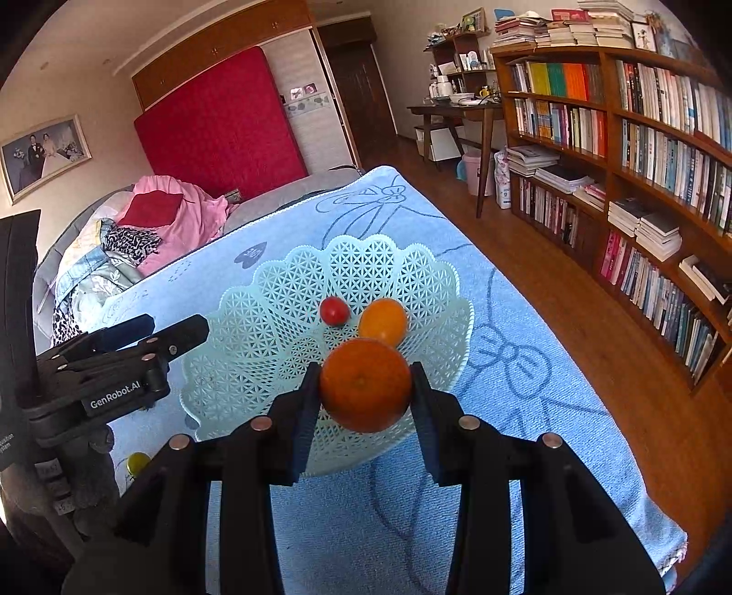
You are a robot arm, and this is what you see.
(1) What's the camera's distance to the orange at (365, 385)? (in centimeters) Answer in a sentence.
Solution: It's roughly 9.8 cm from the lens.
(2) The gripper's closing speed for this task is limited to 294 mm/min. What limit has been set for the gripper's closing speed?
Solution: The gripper's closing speed is limited to 294 mm/min.
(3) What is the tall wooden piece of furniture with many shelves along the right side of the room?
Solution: It is a bookcase filled with books.
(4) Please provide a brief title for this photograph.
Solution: Gripper Holding Fruit Above a Table
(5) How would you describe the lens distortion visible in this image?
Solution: Wide-angle, fisheye-like curvature
(6) Tell me if the spot at (299, 188) is nearer to the camera than 100 cm.
Solution: no
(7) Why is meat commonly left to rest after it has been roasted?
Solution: Resting allows the juices to redistribute, so that less liquid is lost when the meat is carved.
